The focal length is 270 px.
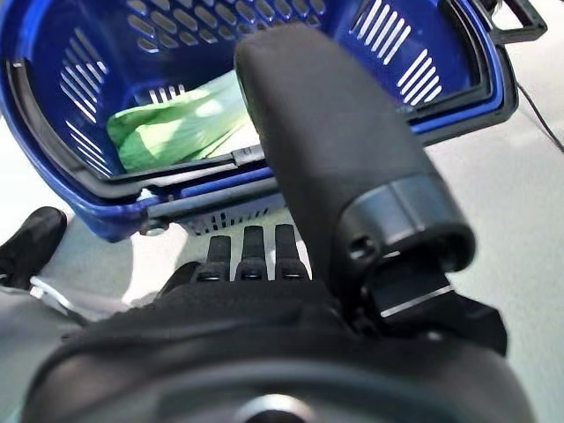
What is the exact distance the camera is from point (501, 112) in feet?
0.840

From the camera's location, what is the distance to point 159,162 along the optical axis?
364mm

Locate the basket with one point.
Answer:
[80,53]

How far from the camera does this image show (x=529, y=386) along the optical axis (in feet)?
1.580

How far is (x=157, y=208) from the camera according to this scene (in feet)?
0.640
